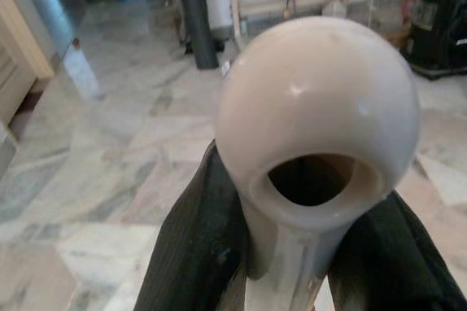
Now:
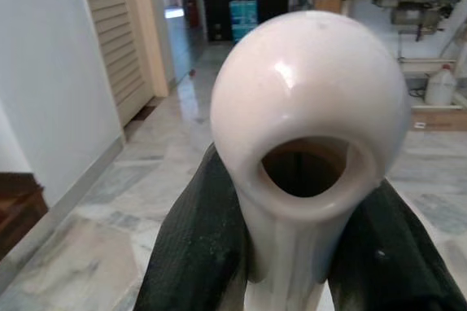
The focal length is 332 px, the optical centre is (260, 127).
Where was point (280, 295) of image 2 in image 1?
on the gripper
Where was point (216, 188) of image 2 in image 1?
on the gripper
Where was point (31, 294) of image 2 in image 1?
out of view
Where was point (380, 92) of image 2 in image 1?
moved
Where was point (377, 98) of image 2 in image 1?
moved
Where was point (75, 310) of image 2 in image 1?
out of view
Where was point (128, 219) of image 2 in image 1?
[47, 229]
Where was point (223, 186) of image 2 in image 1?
on the gripper
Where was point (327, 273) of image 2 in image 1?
on the gripper
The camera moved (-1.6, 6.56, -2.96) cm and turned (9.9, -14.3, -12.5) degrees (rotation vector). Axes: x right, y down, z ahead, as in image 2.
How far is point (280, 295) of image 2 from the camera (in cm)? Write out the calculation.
Match in image 1: it moves with the camera, so can't triangulate
Depth by eye ≈ 7.9 cm
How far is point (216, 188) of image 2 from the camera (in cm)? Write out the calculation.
Match in image 1: it moves with the camera, so can't triangulate
Depth by eye ≈ 6.9 cm
